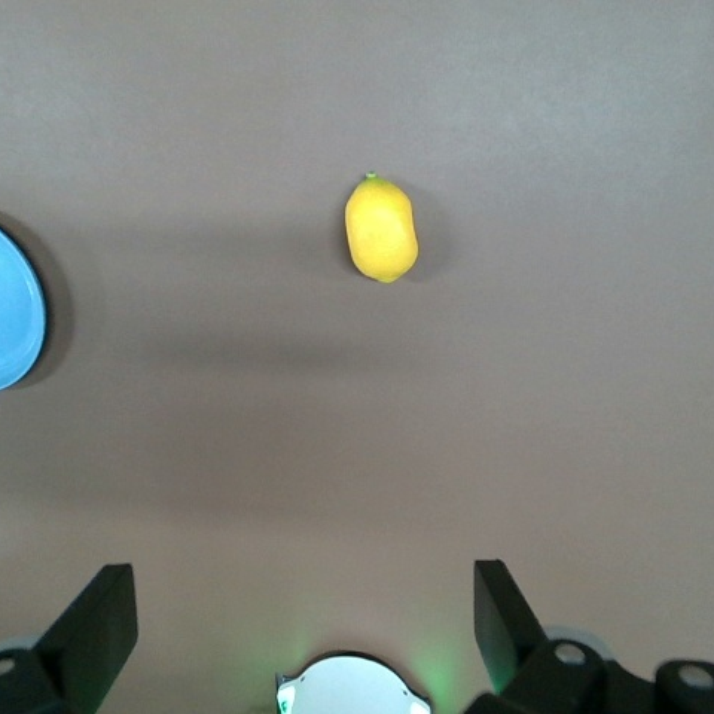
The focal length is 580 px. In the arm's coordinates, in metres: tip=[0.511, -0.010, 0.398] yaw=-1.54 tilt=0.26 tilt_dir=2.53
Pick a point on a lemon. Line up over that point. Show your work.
Lemon: at (378, 214)
Where the gripper would land: (393, 289)
Gap right in the image ≈ -0.010 m
Gap up in the image ≈ 0.072 m
Image right, in the arm's axes = (cos(yaw), sin(yaw)) = (cos(-1.54), sin(-1.54)) = (0.031, -1.000)
Image up, in the arm's axes = (-sin(yaw), cos(yaw)) = (1.000, 0.031)
Move = gap right × image right + gap up × image up = -0.010 × (0.031, -1.000) + 0.072 × (1.000, 0.031) = (0.072, 0.012) m
New position = tip + move = (0.511, -0.010) + (0.072, 0.012) = (0.583, 0.002) m
Length of the move = √(0.072² + 0.012²) = 0.073 m
Lined up before the move (within 0.02 m)? 0.073 ≥ 0.02, so no
